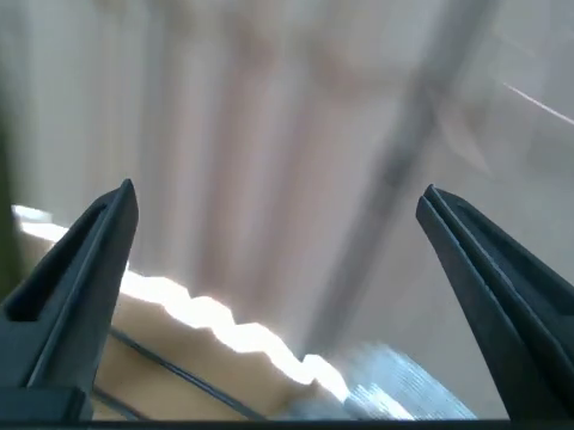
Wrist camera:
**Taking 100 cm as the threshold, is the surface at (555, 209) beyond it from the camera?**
No.

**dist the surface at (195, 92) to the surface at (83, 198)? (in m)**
Approx. 0.512 m.

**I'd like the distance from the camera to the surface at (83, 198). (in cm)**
Approx. 107.4 cm.

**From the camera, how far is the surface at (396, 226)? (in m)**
Approx. 0.890 m.

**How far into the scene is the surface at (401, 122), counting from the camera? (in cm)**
Approx. 76.8 cm.

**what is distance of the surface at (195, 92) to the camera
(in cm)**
Approx. 82.7 cm.

